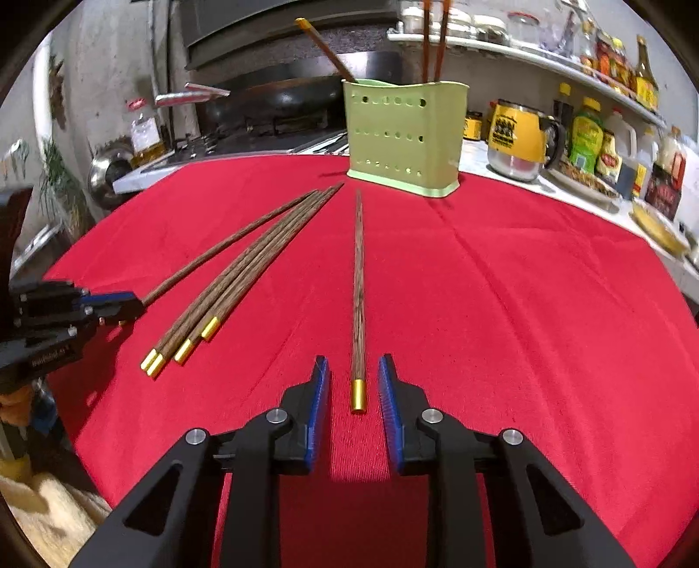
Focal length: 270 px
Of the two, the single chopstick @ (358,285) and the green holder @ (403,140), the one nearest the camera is the single chopstick.
